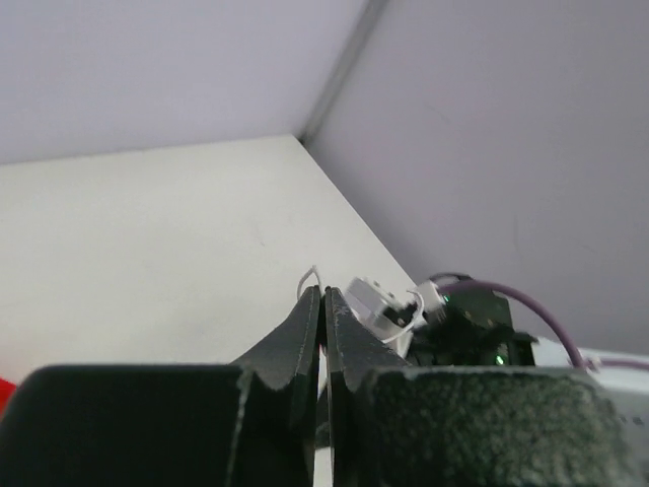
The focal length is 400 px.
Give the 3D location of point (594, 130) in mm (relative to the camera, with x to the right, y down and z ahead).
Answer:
(439, -196, 645)

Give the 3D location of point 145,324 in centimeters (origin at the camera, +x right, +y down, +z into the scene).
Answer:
(-26.8, 11.0, 58.5)

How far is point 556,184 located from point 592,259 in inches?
5.82

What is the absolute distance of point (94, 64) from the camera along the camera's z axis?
0.601 m

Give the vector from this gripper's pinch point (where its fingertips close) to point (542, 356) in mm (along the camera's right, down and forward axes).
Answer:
(233, 98, 275)

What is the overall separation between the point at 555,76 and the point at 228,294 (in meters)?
0.664

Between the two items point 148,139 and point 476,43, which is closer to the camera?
point 476,43

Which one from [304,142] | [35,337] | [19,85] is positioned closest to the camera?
[35,337]

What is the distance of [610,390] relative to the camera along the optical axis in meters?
0.399

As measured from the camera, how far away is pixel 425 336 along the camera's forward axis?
40.8 centimetres

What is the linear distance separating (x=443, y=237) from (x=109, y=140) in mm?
705

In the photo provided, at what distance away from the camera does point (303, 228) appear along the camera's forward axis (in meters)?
0.859

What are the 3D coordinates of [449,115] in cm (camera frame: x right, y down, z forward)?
(24.9, -27.3, 80.5)

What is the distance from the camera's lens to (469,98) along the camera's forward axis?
2.524 ft

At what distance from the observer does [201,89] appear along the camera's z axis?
2.492 feet

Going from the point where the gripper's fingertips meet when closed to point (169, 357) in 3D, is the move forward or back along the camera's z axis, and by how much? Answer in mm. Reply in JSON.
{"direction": "forward", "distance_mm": 423}

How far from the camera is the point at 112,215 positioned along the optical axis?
0.671m

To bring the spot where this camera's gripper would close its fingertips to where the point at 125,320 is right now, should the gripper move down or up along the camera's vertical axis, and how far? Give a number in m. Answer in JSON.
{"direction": "down", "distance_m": 0.085}

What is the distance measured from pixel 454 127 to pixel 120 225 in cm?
65.7

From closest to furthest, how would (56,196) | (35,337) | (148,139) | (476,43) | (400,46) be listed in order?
(35,337) → (56,196) → (476,43) → (148,139) → (400,46)

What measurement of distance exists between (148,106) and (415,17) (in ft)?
1.804

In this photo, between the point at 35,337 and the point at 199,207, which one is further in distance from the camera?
the point at 199,207

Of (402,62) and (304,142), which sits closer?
(402,62)

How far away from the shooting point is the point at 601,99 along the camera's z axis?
628 millimetres

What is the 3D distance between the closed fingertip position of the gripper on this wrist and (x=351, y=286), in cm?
20.8

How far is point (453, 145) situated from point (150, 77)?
23.09 inches

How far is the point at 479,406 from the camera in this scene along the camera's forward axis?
1.24 inches
